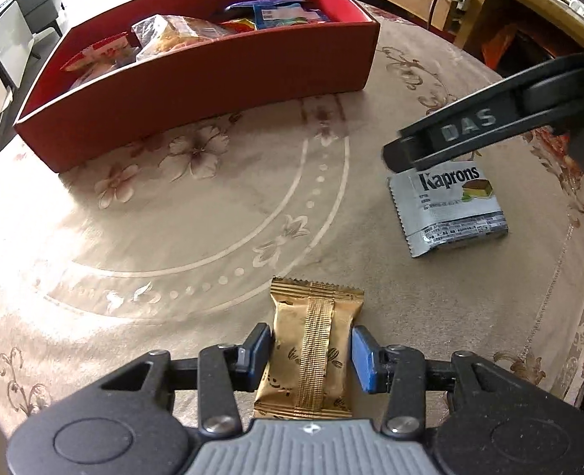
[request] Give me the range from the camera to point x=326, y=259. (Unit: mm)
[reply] 175 millimetres
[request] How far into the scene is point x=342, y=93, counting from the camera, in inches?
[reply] 9.1 inches
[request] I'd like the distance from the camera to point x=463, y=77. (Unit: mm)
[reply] 252 millimetres
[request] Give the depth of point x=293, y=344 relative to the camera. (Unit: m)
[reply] 0.139 metres
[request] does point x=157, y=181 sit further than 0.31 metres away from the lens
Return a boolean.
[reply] false
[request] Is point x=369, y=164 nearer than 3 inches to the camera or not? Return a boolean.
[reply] false
